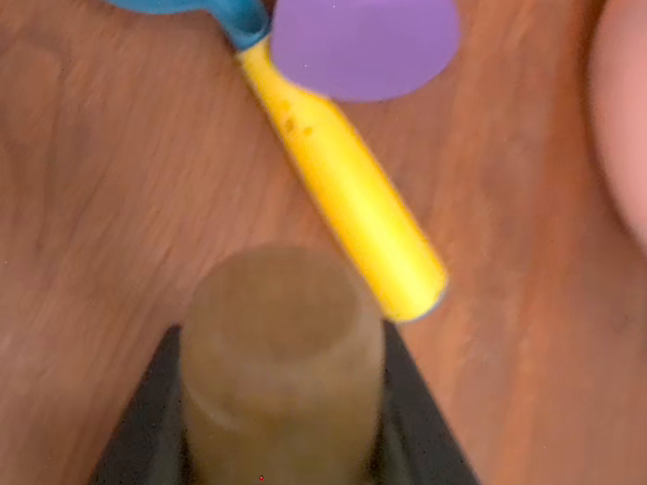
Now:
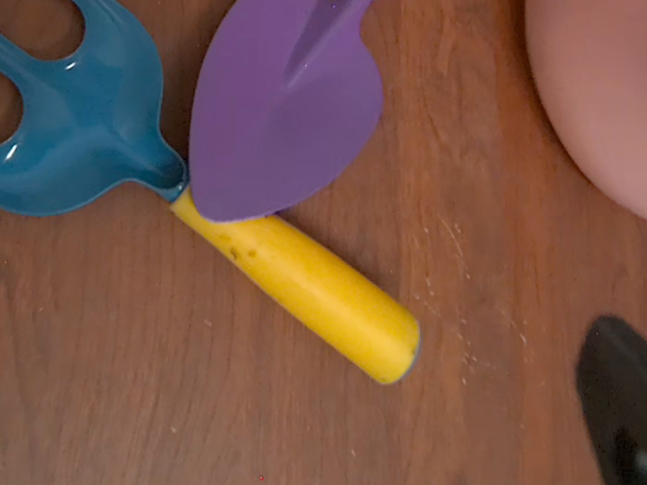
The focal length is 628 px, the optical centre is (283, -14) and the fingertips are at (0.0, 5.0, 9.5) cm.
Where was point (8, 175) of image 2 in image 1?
out of view
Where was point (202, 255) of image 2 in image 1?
[250, 121]
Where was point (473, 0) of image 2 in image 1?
out of view
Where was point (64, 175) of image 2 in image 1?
out of view
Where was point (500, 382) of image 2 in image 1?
[494, 378]
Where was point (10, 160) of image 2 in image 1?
out of view
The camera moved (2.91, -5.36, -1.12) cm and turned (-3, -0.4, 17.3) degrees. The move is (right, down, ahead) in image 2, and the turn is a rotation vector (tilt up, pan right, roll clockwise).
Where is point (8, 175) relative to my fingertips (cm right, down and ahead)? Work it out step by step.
Match in image 1: out of view, so can't triangulate
Depth ≈ 18.5 cm
Right of the camera ≈ -8.1 cm
Down from the camera ≈ 5.2 cm
Offset = (right, down, depth) − fingertips = (-8.1, 5.2, 18.5) − (0.0, 5.0, 9.5) = (-8.1, 0.2, 9.0) cm
Between the fingers? no
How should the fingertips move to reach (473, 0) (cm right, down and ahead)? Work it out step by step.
Match in image 1: out of view, so can't triangulate
Depth ≈ 30.3 cm
Right of the camera = (x − centre x) × depth ÷ focal length = (473 − 283) × 30.3 ÷ 628 = 9.2 cm
Down from the camera = (y − centre y) × depth ÷ focal length = (0 − (-14)) × 30.3 ÷ 628 = 0.7 cm
Offset = (right, down, depth) − fingertips = (9.2, 0.7, 30.3) − (0.0, 5.0, 9.5) = (9.2, -4.3, 20.8) cm
Between the fingers? no
